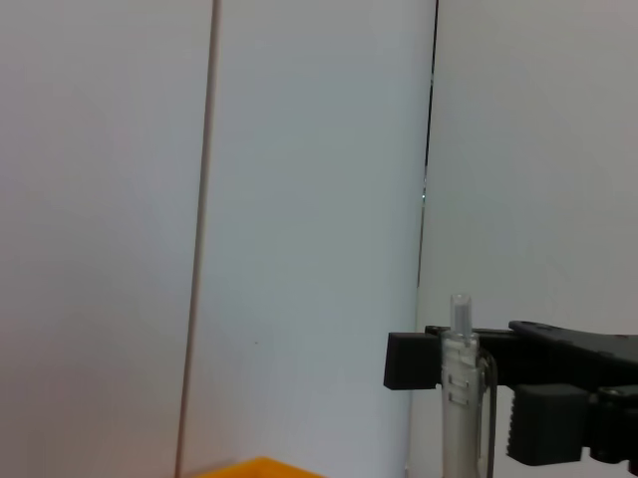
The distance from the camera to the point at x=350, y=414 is sixty-six centimetres.
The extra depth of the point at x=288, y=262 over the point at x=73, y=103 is eighteen centimetres.
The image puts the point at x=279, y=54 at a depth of fifty-three centimetres.
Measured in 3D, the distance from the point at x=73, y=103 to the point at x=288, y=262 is twenty-five centimetres.
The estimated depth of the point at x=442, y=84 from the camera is seventy-nine centimetres.
